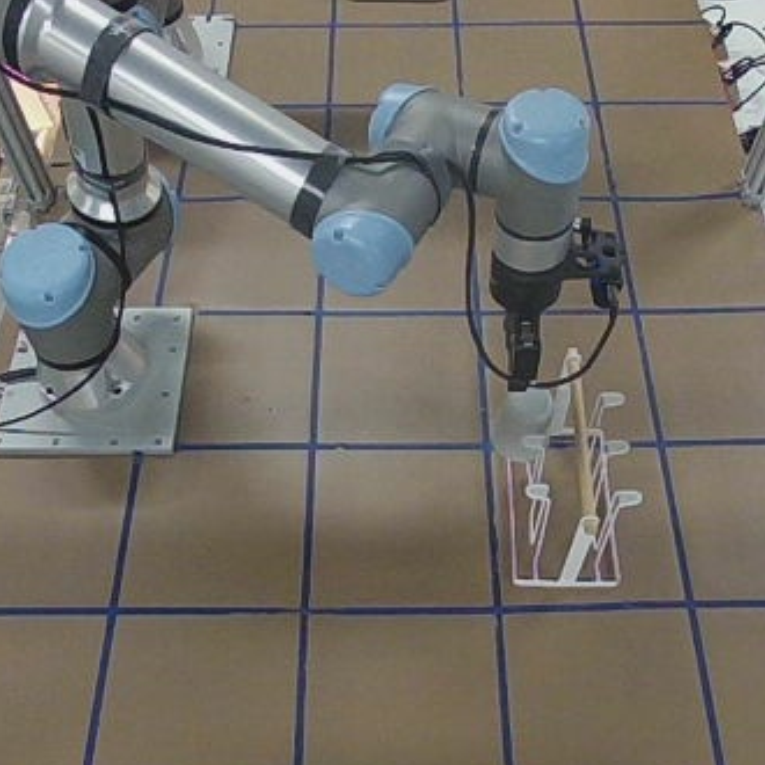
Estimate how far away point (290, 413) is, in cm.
120.5
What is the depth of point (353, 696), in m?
1.007
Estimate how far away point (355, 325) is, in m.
1.286
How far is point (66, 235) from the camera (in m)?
1.039
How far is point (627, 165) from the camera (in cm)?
145.3
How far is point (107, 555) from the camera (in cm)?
110.0
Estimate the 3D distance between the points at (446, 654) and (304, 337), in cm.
52.6
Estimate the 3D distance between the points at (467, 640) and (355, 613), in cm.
14.1
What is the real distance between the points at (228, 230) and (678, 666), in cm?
94.6
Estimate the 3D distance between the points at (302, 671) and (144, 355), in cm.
50.6
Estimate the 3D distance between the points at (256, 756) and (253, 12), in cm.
143.5
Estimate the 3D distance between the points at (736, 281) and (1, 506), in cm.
111.9
